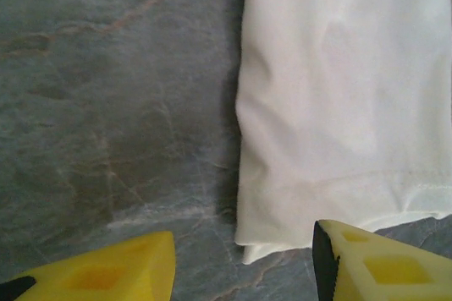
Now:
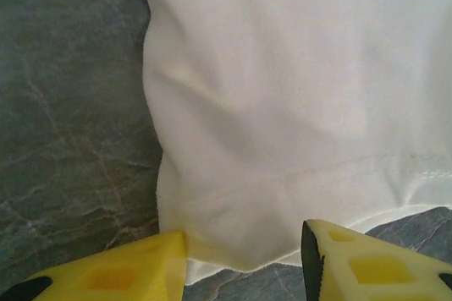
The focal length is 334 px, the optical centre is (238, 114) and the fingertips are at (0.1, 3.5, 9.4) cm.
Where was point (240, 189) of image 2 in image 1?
[290, 189]
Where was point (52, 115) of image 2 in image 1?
[172, 126]
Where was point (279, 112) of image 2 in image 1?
[320, 133]
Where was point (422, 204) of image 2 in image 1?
[417, 210]
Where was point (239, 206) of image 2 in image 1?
[288, 202]
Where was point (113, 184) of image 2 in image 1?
[202, 180]
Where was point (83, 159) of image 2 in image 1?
[186, 159]
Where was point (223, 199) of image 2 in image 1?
[278, 196]
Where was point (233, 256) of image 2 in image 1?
[282, 241]
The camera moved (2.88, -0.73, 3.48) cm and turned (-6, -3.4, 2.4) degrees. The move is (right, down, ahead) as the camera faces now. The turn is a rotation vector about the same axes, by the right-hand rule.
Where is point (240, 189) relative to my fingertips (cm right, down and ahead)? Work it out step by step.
Same point in image 1: (290, 189)
Lens distortion: small
Corrected for the turn = (290, 189) rotated by (6, 3.4, -2.4) degrees = (312, 151)
Shift in x = 312 - 240 = 72 px
Pixels from centre = 312 - 238 = 74 px
Depth = (focal length * move right - pixels from centre * move ahead) / shift = (334 * 2.88 - 74 * 3.48) / 72 = (961.92 - 257.52) / 72 = 704.4 / 72 = 9.8 cm
Right of the camera = (x - centre x) * depth / focal length = (240 - 238) * 9.8 / 334 = 0.1 cm
Down from the camera = (y - centre y) * depth / focal length = (189 - 114) * 9.8 / 334 = 2.2 cm
Offset = (right, down, depth) - fingertips = (0.1, 2.2, 9.8) - (0.1, 3.5, 9.4) = (0.0, -1.3, 0.4) cm
Between the fingers? maybe
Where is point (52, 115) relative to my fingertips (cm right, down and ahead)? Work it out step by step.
Same point in image 1: (172, 126)
Lens distortion: small
Corrected for the turn = (172, 126) rotated by (6, 3.4, -2.4) degrees = (192, 93)
Shift in x = 192 - 52 = 140 px
Pixels from centre = 192 - 238 = -46 px
Depth = (focal length * move right - pixels from centre * move ahead) / shift = (334 * 2.88 - (-46) * 3.48) / 140 = (961.92 - (-160.08)) / 140 = 1122 / 140 = 8.0 cm
Right of the camera = (x - centre x) * depth / focal length = (52 - 238) * 8.0 / 334 = -4.5 cm
Down from the camera = (y - centre y) * depth / focal length = (115 - 114) * 8.0 / 334 = 0.0 cm
Offset = (right, down, depth) - fingertips = (-4.5, 0.0, 8.0) - (0.1, 3.5, 9.4) = (-4.6, -3.5, -1.4) cm
Between the fingers? no
